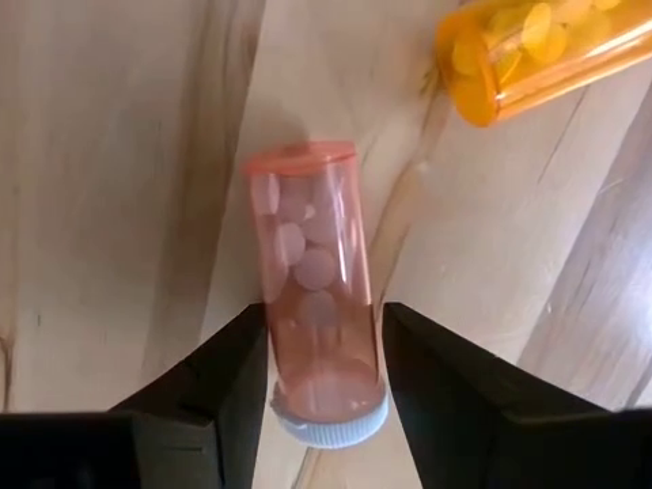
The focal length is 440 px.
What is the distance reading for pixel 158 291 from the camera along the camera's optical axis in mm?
103

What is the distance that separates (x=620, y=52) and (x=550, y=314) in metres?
0.066

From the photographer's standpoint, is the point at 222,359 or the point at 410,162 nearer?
the point at 222,359

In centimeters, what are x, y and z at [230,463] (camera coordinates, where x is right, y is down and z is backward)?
(-1.4, 3.3, -6.4)

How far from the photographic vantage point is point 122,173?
0.302ft

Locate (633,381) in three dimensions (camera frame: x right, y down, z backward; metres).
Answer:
(0.090, 0.040, -0.137)

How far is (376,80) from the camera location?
0.094 meters

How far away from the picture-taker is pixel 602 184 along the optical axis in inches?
4.38

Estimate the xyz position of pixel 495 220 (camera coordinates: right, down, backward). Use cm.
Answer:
(4.1, -0.6, -11.0)

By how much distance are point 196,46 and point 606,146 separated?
95 millimetres

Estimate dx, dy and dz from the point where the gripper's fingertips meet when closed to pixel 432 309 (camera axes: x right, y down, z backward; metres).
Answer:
(0.026, -0.002, -0.007)

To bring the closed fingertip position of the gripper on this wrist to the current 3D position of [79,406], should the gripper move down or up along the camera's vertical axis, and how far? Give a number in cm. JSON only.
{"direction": "down", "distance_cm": 2.4}

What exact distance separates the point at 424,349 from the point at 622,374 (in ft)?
0.294

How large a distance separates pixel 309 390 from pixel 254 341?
0.023m

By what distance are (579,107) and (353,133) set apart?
0.170 ft

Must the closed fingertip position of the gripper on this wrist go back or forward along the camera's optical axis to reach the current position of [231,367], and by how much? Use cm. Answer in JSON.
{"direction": "back", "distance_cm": 3.9}

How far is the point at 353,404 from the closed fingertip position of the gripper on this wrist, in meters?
0.021

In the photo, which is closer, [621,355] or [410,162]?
[410,162]

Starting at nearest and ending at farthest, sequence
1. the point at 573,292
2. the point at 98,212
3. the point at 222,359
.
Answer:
the point at 222,359 < the point at 98,212 < the point at 573,292

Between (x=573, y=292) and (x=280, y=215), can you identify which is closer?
(x=280, y=215)

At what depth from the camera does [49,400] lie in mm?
108

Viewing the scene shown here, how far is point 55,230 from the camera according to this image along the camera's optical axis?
94mm

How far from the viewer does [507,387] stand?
0.066 metres

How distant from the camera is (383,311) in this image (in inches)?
4.16

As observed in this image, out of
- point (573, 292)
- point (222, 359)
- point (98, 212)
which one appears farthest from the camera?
point (573, 292)

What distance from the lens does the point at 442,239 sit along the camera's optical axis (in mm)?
110

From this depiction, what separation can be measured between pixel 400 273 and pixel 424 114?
3.8 cm
